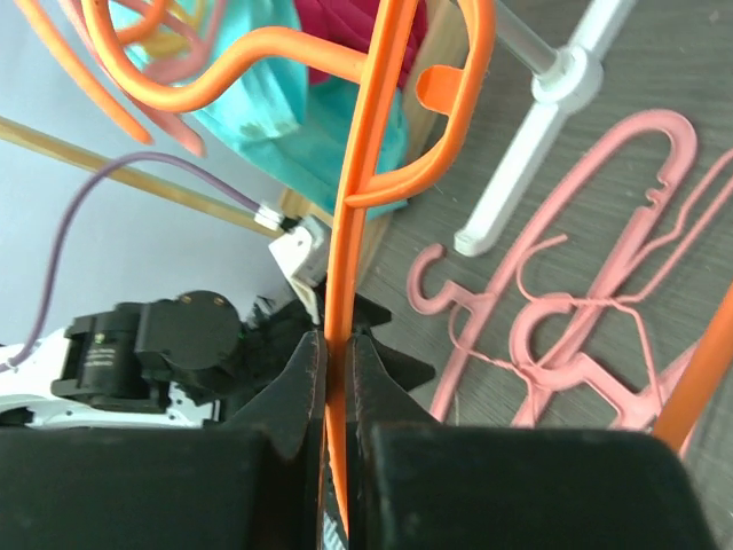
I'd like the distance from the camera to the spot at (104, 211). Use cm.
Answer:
Approximately 71.1 centimetres.
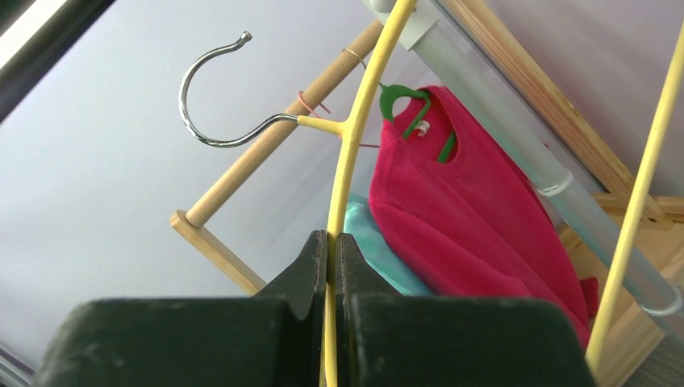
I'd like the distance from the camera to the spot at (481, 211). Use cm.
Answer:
Approximately 48.6 centimetres.
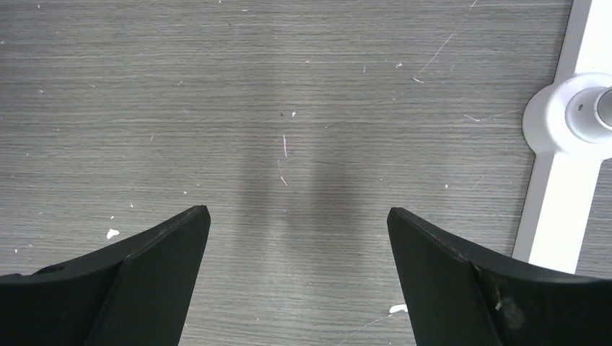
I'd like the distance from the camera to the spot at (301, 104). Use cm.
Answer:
Approximately 23.5 centimetres.
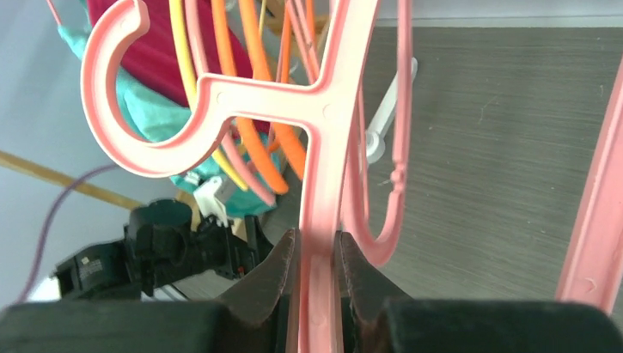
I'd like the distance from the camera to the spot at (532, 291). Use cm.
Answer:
Approximately 46.7 centimetres.
